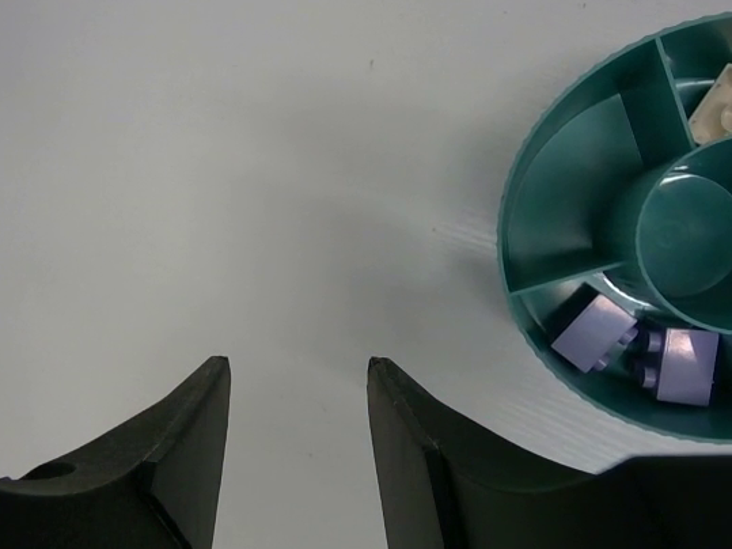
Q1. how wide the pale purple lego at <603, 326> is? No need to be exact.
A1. 0.02 metres

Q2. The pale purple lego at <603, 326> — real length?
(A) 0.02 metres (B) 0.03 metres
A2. (B) 0.03 metres

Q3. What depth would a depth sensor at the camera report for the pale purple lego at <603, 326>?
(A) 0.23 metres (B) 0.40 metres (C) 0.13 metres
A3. (A) 0.23 metres

